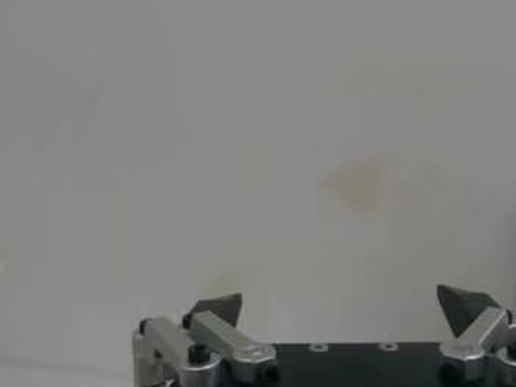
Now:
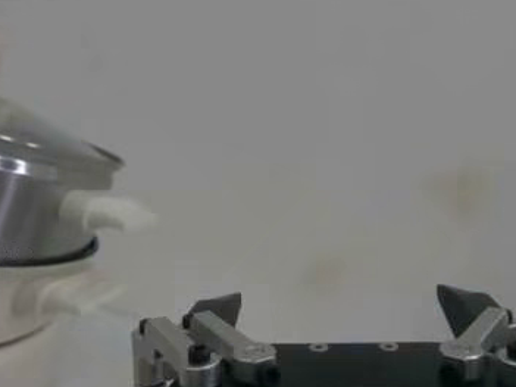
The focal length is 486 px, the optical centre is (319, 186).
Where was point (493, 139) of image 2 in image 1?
[378, 129]
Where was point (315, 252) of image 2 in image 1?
[216, 265]
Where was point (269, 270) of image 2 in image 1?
[171, 289]
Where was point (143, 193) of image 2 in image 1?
[23, 230]
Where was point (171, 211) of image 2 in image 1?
[57, 245]
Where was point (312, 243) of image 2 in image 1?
[211, 256]
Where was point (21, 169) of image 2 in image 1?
out of view
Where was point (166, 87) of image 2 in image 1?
[34, 116]
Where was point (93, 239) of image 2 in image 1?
out of view
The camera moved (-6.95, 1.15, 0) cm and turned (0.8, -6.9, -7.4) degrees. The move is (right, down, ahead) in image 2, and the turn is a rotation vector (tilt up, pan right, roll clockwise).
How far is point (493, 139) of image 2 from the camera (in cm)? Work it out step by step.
Same point in image 1: (378, 129)
Lens distortion: small
Corrected for the turn = (378, 129) rotated by (-0.8, 6.9, 7.4) degrees = (445, 147)
Shift in x = 445 - 493 = -48 px
Pixels from centre = 445 - 319 = 126 px
Depth = (focal length · move right - pixels from centre · move ahead) / shift = (486 · (-6.95) - 126 · 0) / (-48) = (-3377.7 - 0) / (-48) = -3377.7 / (-48) = 70.4 cm
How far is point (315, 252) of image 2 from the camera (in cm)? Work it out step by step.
Same point in image 1: (216, 265)
Lens distortion: small
Corrected for the turn = (216, 265) rotated by (-0.8, 6.9, 7.4) degrees = (266, 260)
Shift in x = 266 - 315 = -49 px
Pixels from centre = 266 - 319 = -53 px
Depth = (focal length · move right - pixels from centre · move ahead) / shift = (486 · (-6.95) - (-53) · 0) / (-49) = (-3377.7 - 0) / (-49) = -3377.7 / (-49) = 68.9 cm
